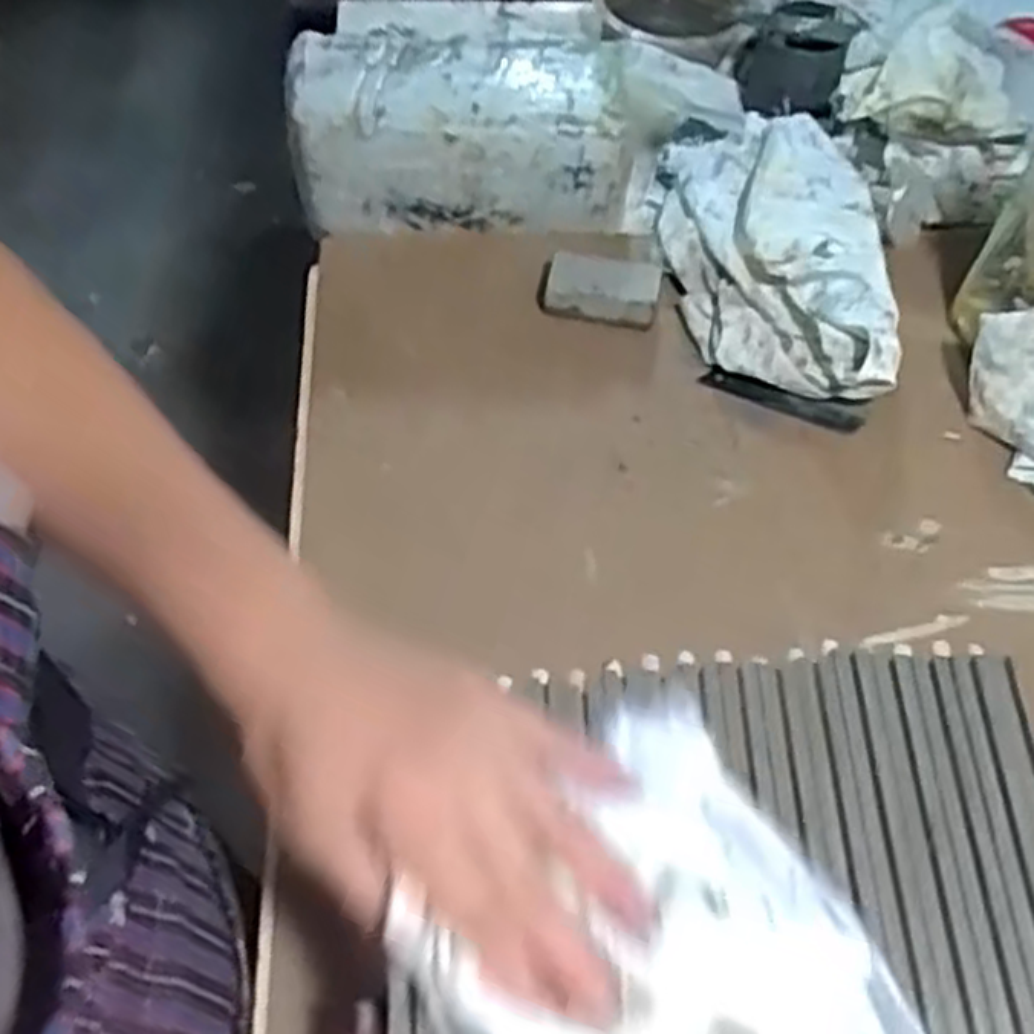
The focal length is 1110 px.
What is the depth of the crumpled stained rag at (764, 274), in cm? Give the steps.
Opposite edges: (799, 115), (799, 396)
Actual span ≈ 17.9 cm
Span in the image = 396 - 115 = 281 px
Distance = focal length * actual span / span in the image = 1110 * 17.9 / 281 = 70.7 cm
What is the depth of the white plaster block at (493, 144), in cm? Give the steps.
Opposite edges: (290, 149), (654, 149)
Actual span ≈ 24.1 cm
Span in the image = 654 - 290 = 364 px
Distance = focal length * actual span / span in the image = 1110 * 24.1 / 364 = 73.5 cm
